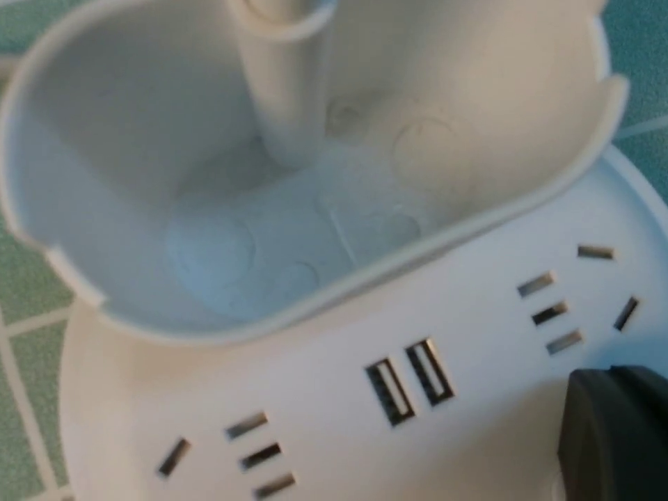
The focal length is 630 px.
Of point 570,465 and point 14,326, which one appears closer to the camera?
point 570,465

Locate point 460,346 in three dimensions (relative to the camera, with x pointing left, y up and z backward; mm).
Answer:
(-24, -18, -118)

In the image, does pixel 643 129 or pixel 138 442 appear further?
pixel 643 129

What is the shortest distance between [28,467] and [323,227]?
0.09 metres

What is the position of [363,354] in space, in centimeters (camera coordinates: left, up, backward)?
(-0.6, -1.9, -11.7)

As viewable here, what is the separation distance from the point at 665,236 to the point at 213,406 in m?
0.09

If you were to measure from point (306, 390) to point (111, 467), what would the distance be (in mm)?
37

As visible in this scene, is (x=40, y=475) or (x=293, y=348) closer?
(x=293, y=348)

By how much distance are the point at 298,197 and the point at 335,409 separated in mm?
41

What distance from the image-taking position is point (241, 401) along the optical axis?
0.12m

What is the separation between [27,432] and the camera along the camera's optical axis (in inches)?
5.66

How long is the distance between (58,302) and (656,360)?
5.04 inches

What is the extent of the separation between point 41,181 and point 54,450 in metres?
0.10

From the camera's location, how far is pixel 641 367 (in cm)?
11.1

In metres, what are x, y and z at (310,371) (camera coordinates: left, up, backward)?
(0.004, -0.022, -0.116)

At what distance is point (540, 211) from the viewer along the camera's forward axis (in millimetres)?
120

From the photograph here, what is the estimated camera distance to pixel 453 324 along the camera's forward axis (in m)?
0.12

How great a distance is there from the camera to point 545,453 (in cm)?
11.7

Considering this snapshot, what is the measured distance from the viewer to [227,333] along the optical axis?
2.53 inches

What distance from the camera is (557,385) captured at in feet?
0.39

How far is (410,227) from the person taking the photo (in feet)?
0.41
